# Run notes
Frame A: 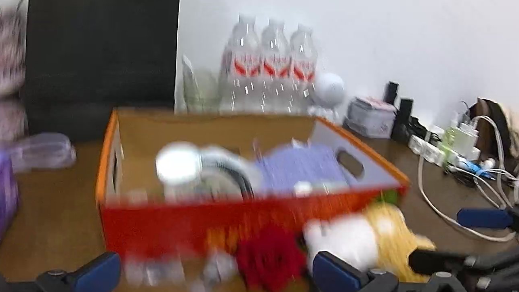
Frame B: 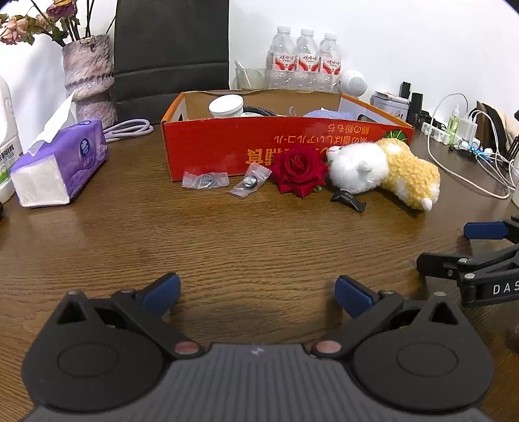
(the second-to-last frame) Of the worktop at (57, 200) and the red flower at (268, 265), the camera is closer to the red flower.
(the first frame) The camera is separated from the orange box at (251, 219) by 25.8 cm.
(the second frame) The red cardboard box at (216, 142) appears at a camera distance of 24.2 cm.
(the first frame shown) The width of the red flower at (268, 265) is 5.4 cm.
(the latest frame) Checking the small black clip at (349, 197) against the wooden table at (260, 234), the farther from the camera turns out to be the small black clip.
